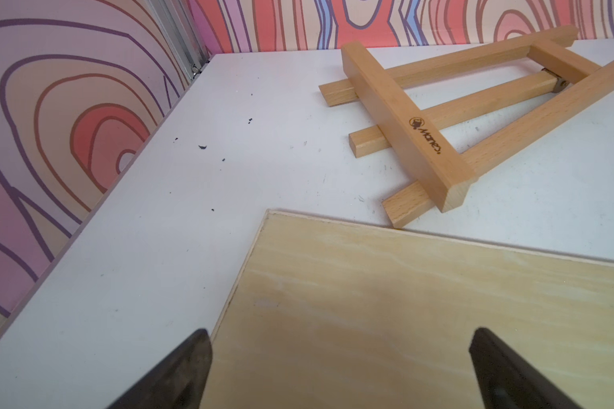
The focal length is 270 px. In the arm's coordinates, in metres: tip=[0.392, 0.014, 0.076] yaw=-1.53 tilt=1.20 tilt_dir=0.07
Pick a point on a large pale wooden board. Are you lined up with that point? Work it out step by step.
Large pale wooden board: at (358, 308)
Spot straight below the gripper: (347, 377)
Error right in the picture: about 0.008 m
Error up in the picture: about 0.032 m
Picture right, in the arm's axes = (cos(yaw), sin(yaw)) = (cos(-1.53), sin(-1.53)) = (0.041, -0.999)
Picture up, in the arm's axes = (-sin(yaw), cos(yaw)) = (0.999, 0.041)
Move = error right * picture right + error up * picture up = 0.008 * (0.041, -0.999) + 0.032 * (0.999, 0.041) = (0.032, -0.007) m
Target = tip + move = (0.392, 0.014) + (0.032, -0.007) = (0.424, 0.007) m
Length of the move = sqrt(0.032^2 + (-0.007)^2) = 0.033 m
Lined up (within 0.02 m)? 0.033 >= 0.02, so no
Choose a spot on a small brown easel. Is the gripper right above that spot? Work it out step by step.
Small brown easel: at (407, 127)
Spot straight below the gripper: (347, 377)
Error right in the picture: about 0.048 m
Error up in the picture: about 0.134 m
Picture right, in the arm's axes = (cos(yaw), sin(yaw)) = (cos(-1.53), sin(-1.53)) = (0.041, -0.999)
Picture up, in the arm's axes = (-sin(yaw), cos(yaw)) = (0.999, 0.041)
Move = error right * picture right + error up * picture up = 0.048 * (0.041, -0.999) + 0.134 * (0.999, 0.041) = (0.136, -0.042) m
Target = tip + move = (0.392, 0.014) + (0.136, -0.042) = (0.528, -0.028) m
Length of the move = sqrt(0.136^2 + (-0.042)^2) = 0.142 m
Lined up (within 0.02 m)? 0.142 >= 0.02, so no
